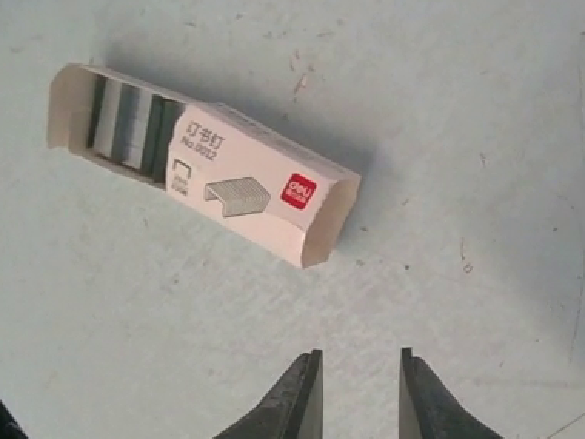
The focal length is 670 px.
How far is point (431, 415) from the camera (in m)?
0.103
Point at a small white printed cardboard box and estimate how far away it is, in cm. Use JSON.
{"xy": [231, 168], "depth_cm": 19.0}
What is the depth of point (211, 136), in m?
0.193
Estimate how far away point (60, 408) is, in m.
0.264
